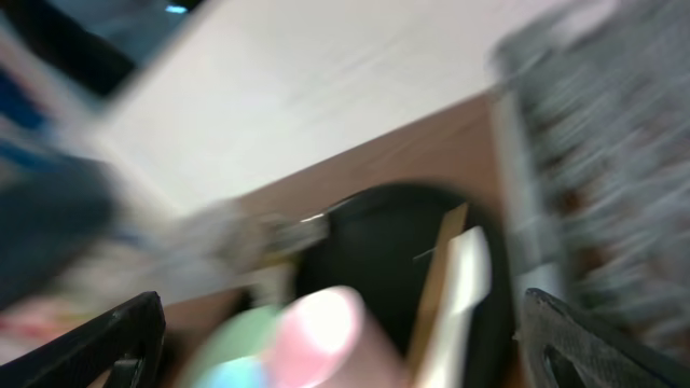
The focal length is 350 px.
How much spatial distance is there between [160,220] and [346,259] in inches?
33.72

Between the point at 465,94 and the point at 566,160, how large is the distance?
0.294 meters

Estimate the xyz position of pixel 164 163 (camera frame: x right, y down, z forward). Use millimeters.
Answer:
(-493, -81, 969)

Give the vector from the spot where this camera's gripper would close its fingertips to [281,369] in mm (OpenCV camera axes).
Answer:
(-38, 77, 127)

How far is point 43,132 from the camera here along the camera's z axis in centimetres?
89.1

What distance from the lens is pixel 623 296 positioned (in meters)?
0.205

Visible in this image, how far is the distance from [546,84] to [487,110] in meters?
0.100

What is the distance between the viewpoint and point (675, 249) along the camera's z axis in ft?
0.687

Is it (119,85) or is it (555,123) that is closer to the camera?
(555,123)

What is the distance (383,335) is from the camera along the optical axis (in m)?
0.303

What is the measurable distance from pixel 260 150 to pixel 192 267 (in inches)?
13.94

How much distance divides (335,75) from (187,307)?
0.483 m

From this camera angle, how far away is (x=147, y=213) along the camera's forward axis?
1042 millimetres

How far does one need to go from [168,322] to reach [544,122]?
636mm

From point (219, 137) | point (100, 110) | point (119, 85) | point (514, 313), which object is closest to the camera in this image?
point (514, 313)

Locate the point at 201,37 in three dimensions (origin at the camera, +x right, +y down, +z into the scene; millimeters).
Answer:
(-273, -301, 674)

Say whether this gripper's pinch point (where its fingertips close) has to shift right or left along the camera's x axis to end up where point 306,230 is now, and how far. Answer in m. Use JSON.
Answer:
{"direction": "left", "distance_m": 0.049}

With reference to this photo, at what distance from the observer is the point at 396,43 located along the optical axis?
560 millimetres

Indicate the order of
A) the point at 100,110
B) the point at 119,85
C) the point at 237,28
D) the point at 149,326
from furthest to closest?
the point at 100,110 > the point at 119,85 > the point at 237,28 > the point at 149,326

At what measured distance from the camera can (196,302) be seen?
590 millimetres

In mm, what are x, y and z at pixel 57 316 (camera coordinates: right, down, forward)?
(-681, 297, 830)

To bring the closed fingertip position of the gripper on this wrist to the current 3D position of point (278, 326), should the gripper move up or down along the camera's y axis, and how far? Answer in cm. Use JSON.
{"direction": "down", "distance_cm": 6.4}

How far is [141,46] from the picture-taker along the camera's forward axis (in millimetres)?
795

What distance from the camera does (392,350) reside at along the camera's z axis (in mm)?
285

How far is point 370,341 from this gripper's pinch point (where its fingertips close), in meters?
0.142

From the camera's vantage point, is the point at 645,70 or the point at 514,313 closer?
the point at 514,313

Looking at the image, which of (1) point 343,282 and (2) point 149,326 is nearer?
(2) point 149,326
